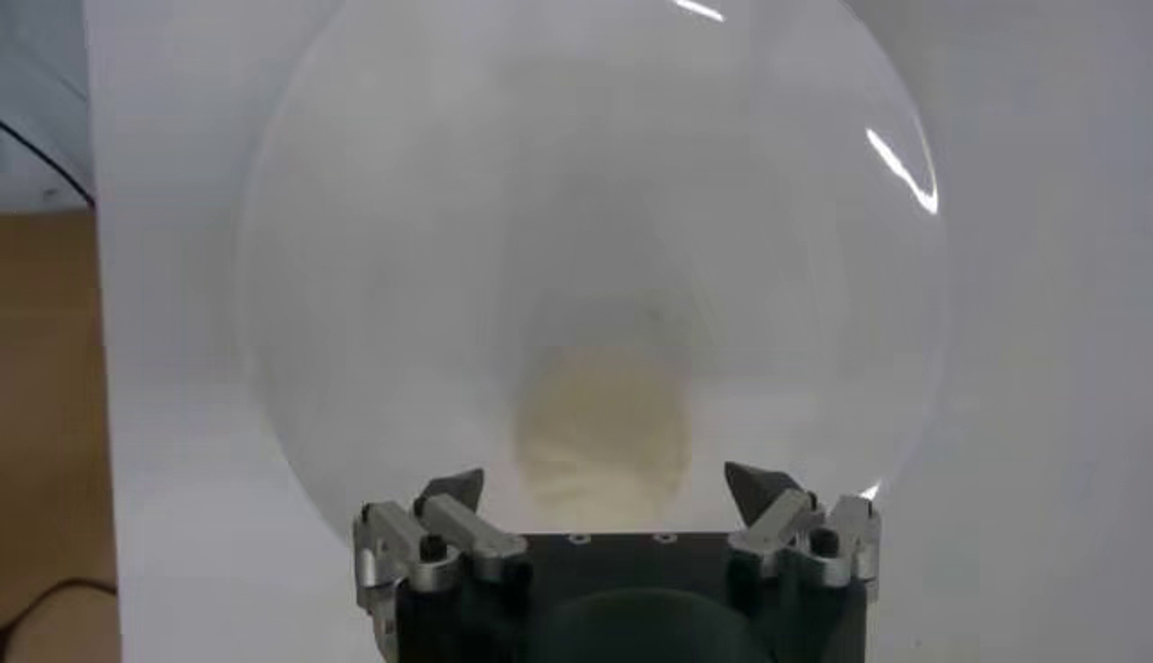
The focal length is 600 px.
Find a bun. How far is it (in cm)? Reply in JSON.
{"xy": [604, 429], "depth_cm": 27.6}
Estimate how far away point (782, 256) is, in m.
0.284
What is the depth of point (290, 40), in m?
0.235
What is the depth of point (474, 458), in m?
0.265
